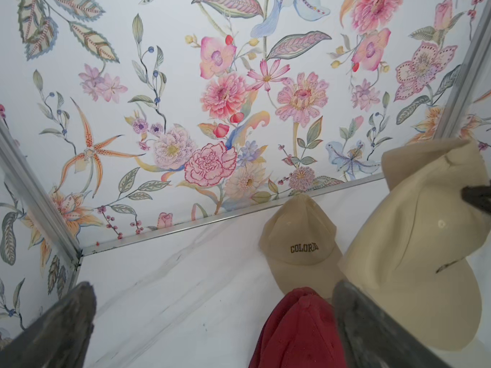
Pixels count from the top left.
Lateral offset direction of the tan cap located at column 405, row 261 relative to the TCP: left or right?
right

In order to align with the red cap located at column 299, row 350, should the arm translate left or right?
right

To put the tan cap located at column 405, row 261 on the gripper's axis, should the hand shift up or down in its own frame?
down

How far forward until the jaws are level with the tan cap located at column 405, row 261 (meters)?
0.117

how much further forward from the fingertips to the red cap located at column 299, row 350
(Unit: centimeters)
13.7

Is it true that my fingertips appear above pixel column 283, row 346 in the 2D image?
yes

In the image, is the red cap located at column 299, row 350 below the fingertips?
yes

